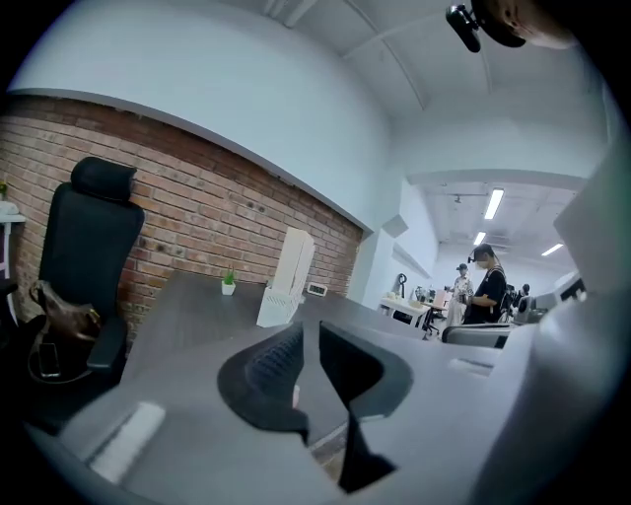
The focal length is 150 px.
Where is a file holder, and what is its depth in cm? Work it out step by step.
Position in the image: (288, 278)
Edge pixels: (272, 326), (303, 231)
Size in pixels = √((303 − 272)² + (326 − 231)²) = 100 px
Actual size ≈ 30.6 cm
Distance from the camera = focal length × actual size ÷ size in pixels = 150 × 30.6 ÷ 100 = 45.9 cm
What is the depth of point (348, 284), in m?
1.482
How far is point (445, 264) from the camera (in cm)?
453.4
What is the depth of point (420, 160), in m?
1.280
